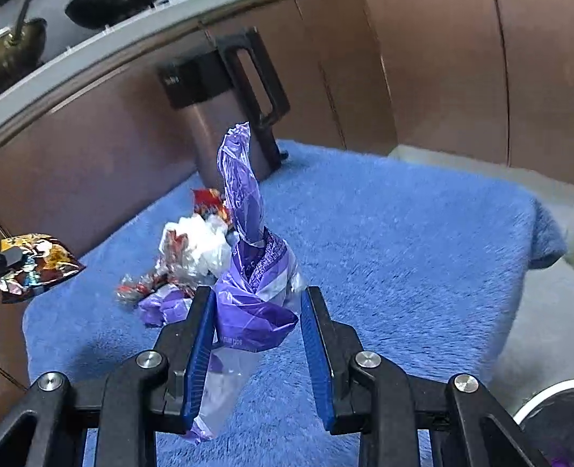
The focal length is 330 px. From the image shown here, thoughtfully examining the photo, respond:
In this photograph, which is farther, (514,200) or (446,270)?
(514,200)

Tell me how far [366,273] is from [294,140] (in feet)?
1.986

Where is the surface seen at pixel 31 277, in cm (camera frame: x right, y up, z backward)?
(-24.7, -4.8, -25.1)

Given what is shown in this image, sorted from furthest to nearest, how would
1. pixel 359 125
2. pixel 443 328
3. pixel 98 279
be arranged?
pixel 359 125 > pixel 98 279 > pixel 443 328

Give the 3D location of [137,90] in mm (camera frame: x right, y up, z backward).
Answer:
(-283, 272, -545)

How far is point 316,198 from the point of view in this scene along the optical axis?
45.7 centimetres

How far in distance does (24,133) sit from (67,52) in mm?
165

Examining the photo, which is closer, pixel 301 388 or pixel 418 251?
pixel 301 388

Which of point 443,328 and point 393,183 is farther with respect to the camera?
point 393,183

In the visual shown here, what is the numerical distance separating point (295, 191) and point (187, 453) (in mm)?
371

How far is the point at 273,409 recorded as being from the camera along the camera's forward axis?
0.245 meters

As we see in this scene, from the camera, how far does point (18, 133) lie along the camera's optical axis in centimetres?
41.7

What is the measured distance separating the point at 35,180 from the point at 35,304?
0.227 m

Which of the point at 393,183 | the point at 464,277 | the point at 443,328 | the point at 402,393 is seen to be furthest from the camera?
the point at 393,183

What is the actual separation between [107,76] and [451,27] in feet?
2.943

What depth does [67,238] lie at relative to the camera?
540 mm

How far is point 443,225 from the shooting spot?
33.8 centimetres

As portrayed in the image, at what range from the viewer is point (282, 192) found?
19.50 inches

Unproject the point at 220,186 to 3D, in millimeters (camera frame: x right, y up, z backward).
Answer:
(-113, 79, -550)

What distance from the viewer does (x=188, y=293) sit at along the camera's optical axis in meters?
0.328

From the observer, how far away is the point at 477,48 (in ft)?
2.360

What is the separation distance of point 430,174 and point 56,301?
612mm

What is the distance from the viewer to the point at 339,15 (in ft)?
2.700
